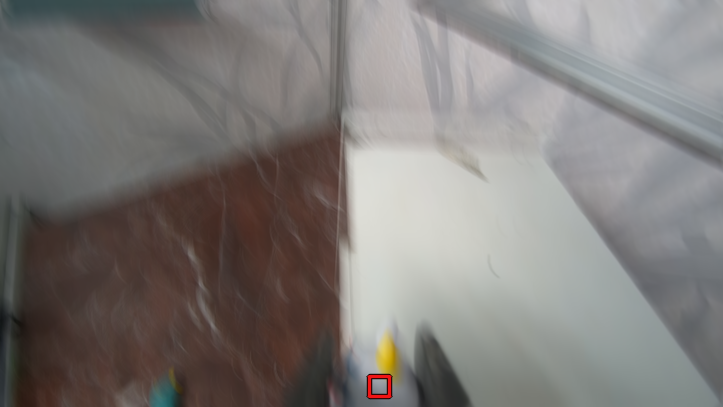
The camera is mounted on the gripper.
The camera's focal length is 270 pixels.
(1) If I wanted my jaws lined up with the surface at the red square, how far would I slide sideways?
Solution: 0.3 centimeters to the right.
